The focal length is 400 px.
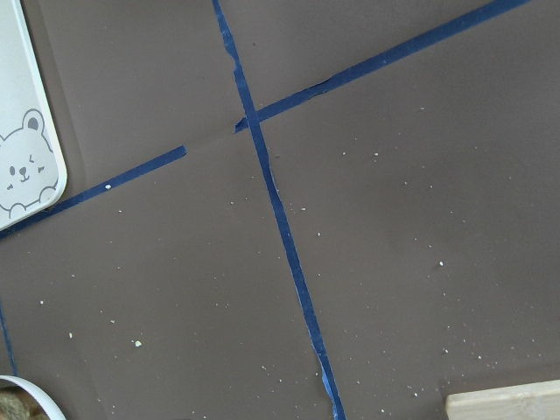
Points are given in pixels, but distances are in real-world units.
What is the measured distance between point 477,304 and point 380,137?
13.5 cm

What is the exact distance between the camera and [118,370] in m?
0.416

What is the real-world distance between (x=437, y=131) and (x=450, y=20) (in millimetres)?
75

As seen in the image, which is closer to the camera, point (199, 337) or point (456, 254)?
point (456, 254)

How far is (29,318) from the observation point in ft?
1.539

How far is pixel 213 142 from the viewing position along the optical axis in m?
0.355

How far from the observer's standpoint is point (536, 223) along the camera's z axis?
0.262 metres

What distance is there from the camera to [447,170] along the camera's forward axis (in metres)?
0.281

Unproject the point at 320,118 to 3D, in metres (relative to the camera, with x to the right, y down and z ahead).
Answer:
(0.031, -0.070, 0.315)

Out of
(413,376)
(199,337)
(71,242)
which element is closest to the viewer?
(413,376)

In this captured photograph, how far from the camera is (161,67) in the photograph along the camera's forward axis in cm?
37.3

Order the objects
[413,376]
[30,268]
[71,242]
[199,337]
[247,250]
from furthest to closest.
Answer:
[30,268] > [71,242] > [199,337] > [247,250] > [413,376]

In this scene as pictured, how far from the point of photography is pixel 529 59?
0.846 ft

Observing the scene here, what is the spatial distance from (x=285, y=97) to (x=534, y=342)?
0.249 meters

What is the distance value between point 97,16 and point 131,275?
0.260m

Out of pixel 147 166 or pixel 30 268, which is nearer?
pixel 147 166

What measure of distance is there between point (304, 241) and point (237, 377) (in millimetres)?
140

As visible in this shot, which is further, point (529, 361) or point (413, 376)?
point (413, 376)

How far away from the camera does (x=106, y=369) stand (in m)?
0.424

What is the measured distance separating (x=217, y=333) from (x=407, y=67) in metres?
0.270

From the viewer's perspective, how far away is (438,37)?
0.914ft

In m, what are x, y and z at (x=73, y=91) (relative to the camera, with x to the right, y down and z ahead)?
(-0.215, -0.122, 0.420)

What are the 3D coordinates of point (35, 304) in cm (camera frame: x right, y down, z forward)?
(-28.2, 11.0, 46.3)
